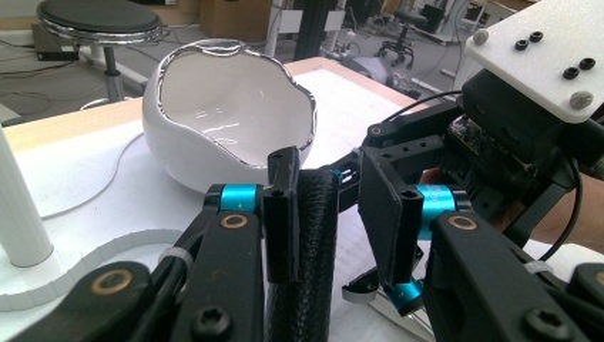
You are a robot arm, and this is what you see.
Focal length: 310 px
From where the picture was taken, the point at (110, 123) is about 13.3 in away.
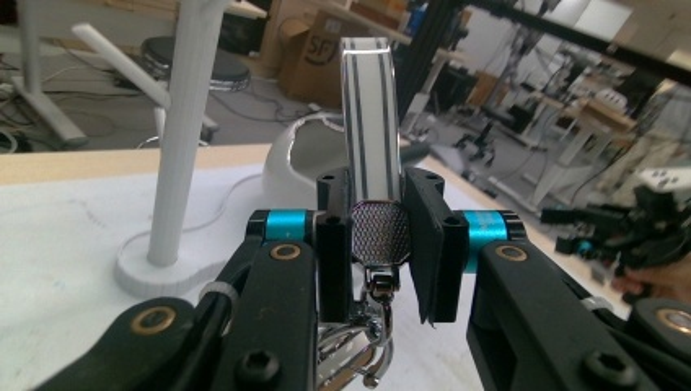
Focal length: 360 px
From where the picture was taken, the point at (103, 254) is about 10.2 in away.
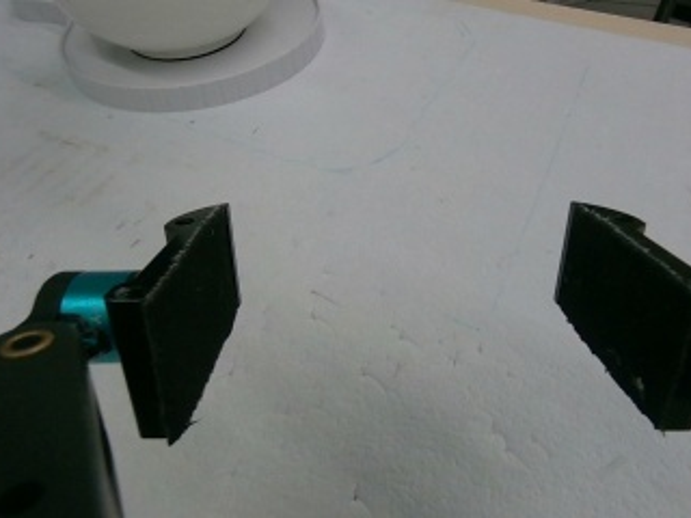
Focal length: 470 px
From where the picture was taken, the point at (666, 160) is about 8.6 in away.
